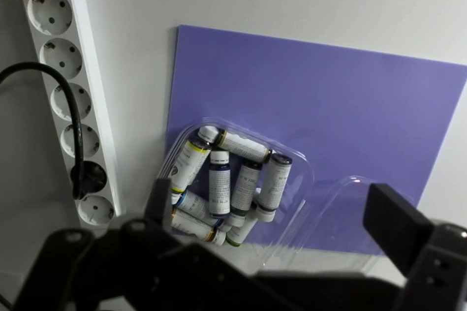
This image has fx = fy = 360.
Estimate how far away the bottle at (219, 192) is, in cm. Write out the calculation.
Real size ≈ 7.7 cm
Endpoints: (219, 150), (219, 217)
Apparent size = 217 - 150 = 67 px
Distance from the camera = focal length × real size / apparent size = 360 × 7.7 / 67 = 41.4 cm
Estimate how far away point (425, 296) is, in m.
0.079
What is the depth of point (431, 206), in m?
0.462
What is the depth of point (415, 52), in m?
0.389
